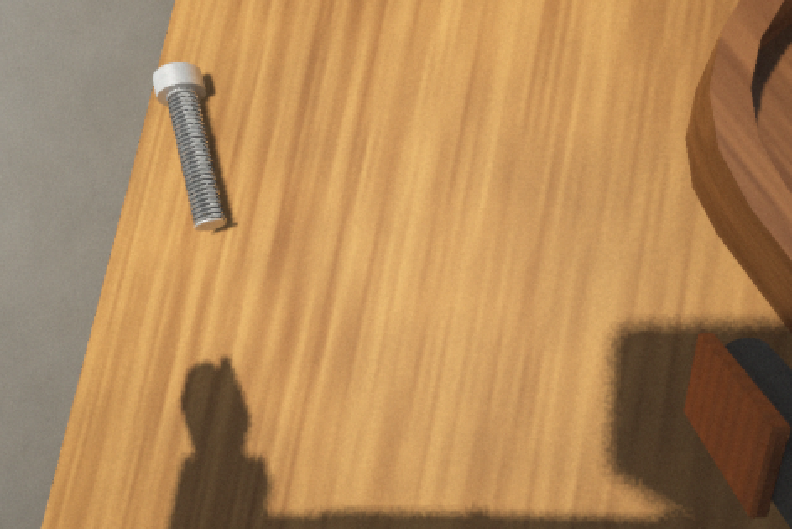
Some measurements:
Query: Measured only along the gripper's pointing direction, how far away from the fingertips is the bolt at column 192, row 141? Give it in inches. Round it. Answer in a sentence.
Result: The forward distance from the fingertips along the gripper's axis to the bolt at column 192, row 141 is 3 in.
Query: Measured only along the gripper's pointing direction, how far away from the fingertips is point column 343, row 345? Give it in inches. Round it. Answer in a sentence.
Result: The forward distance from the fingertips along the gripper's axis to point column 343, row 345 is 2 in.
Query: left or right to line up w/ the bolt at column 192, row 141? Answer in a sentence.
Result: With respect to the fingers, the bolt at column 192, row 141 is located on the left.
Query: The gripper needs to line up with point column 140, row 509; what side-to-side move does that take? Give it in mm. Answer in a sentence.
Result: To line the gripper up with point column 140, row 509, it needs to move 53 mm left.
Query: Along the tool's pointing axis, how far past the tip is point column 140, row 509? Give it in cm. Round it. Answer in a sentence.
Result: Along the tool axis, point column 140, row 509 sits beyond the tool tip by 4 cm.
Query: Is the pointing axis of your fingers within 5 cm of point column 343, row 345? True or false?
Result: True.
